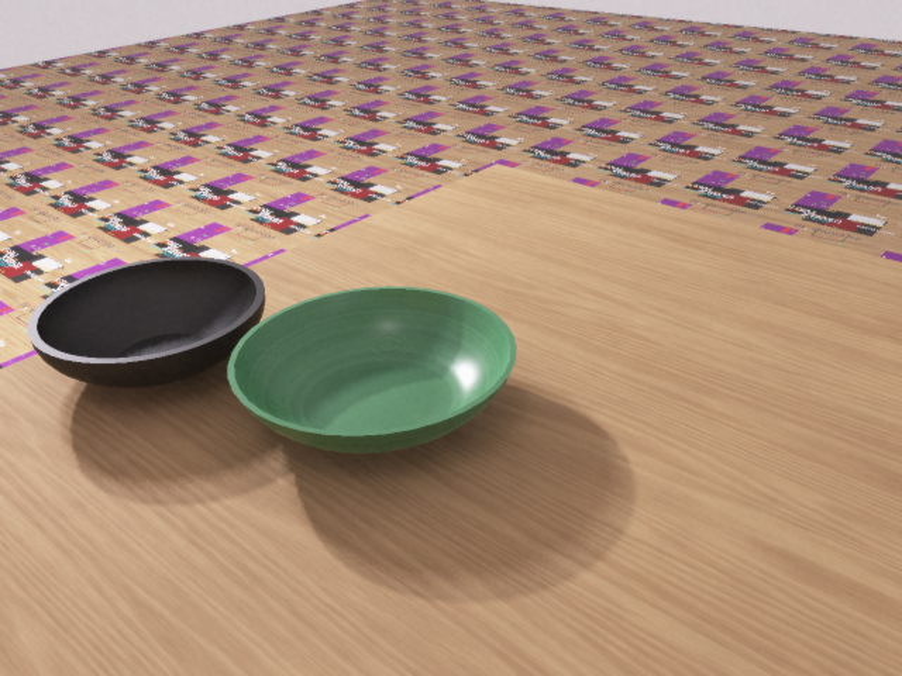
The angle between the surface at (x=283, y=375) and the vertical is 53 degrees.
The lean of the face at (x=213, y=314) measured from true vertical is 58 degrees.
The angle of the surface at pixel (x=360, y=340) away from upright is 53 degrees.
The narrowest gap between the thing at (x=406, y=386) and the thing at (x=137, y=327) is 0.5 cm.
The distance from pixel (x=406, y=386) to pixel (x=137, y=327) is 17.2 cm.
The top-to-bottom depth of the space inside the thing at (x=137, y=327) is 3.2 cm.
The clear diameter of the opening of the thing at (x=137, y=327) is 11.2 cm.
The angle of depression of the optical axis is 30 degrees.
